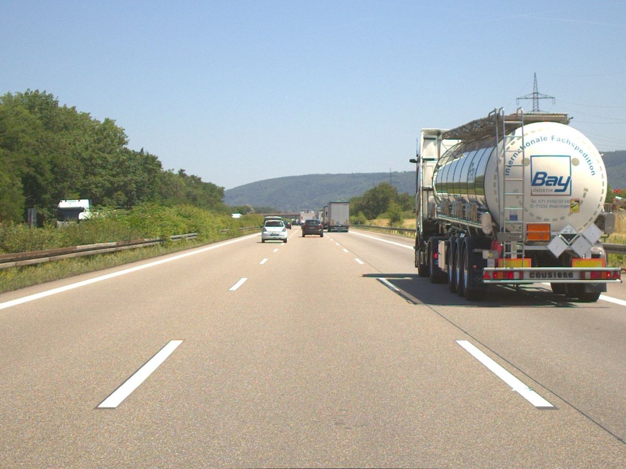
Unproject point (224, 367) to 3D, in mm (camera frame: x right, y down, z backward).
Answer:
(-913, 1373, -13920)

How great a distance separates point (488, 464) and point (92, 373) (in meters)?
5.88

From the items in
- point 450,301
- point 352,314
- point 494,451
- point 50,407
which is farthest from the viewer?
point 450,301

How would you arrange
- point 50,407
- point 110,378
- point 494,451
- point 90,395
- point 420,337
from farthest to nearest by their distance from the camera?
point 420,337 → point 110,378 → point 90,395 → point 50,407 → point 494,451

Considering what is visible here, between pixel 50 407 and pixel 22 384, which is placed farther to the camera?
pixel 22 384

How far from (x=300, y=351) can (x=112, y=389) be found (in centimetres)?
381

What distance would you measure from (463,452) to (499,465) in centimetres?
46

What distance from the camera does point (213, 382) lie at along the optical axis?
41.2 feet

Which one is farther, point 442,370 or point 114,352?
point 114,352

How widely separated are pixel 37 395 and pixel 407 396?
10.5ft

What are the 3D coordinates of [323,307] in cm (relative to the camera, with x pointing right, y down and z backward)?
(18, 125, -2299)

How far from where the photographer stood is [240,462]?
848cm

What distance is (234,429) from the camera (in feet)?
32.0

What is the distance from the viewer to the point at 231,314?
21073mm

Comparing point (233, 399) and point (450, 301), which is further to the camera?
point (450, 301)

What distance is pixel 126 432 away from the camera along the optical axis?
9.62 m

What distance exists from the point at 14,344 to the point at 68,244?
21.7 m

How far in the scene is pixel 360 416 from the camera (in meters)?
10.4

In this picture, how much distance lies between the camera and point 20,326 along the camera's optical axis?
18.8 metres

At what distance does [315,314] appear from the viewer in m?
21.2

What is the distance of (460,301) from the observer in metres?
24.9

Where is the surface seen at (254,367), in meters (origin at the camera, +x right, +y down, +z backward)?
(-0.61, 1.37, -13.90)

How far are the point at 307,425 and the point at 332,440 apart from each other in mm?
701
